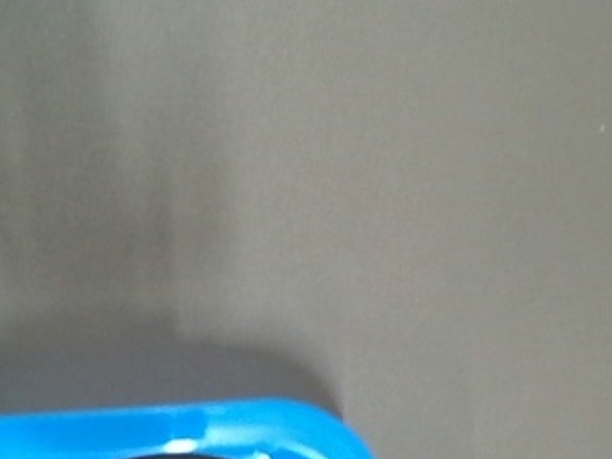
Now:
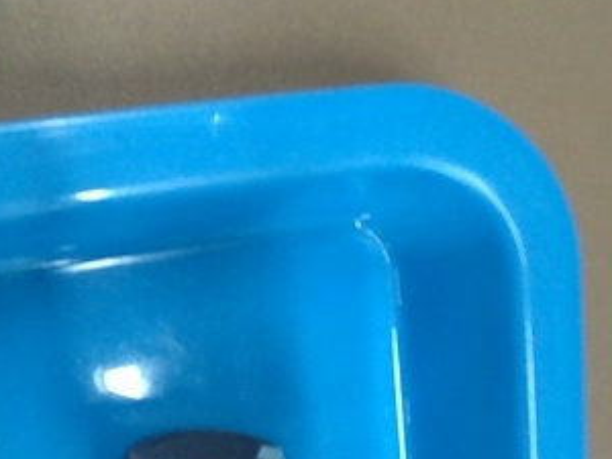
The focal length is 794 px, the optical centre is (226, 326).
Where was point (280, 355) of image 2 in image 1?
out of view
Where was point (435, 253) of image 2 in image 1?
out of view
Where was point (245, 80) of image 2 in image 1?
[203, 356]
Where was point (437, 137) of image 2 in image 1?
[300, 431]
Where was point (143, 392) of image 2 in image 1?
out of view
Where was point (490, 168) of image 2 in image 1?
[335, 450]
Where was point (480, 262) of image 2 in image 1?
out of view
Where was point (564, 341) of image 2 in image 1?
out of view
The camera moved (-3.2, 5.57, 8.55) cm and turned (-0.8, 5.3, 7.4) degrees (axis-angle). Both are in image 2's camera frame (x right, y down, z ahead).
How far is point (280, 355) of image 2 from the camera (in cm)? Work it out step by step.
Same point in image 1: out of view, so can't triangulate
Estimated depth ≈ 16.3 cm
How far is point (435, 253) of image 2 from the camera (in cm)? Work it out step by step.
Same point in image 1: out of view, so can't triangulate
Estimated depth ≈ 15.5 cm
